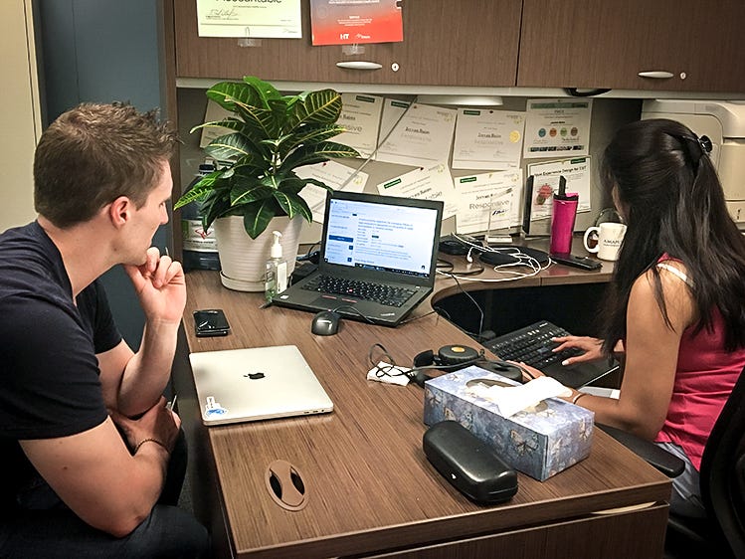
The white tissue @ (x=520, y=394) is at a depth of 1.7 metres.
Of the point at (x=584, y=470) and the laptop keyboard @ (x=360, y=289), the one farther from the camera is the laptop keyboard @ (x=360, y=289).
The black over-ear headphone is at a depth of 2.0 metres.
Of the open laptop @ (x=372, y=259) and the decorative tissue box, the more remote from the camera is the open laptop.
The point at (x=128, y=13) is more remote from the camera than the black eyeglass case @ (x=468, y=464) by 1.3 metres.
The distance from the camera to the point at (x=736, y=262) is 2.1 metres.
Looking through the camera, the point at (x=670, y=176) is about 2.1 metres away.
